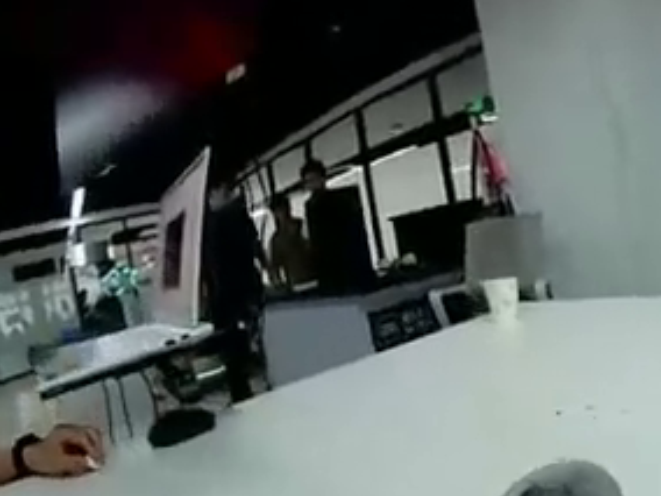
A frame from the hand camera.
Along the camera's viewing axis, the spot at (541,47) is 249.7 cm out.
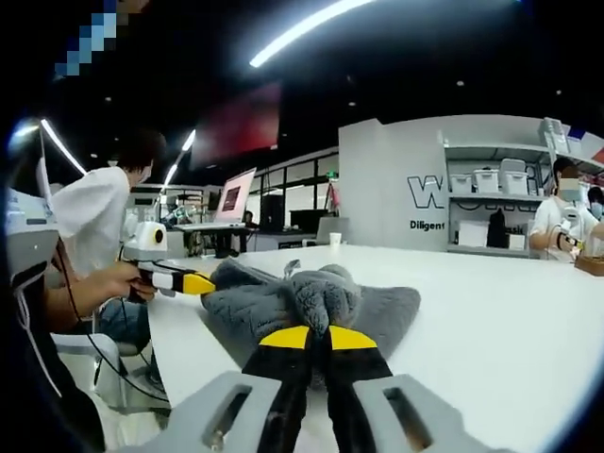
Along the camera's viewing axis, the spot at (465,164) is 198.2 cm out.
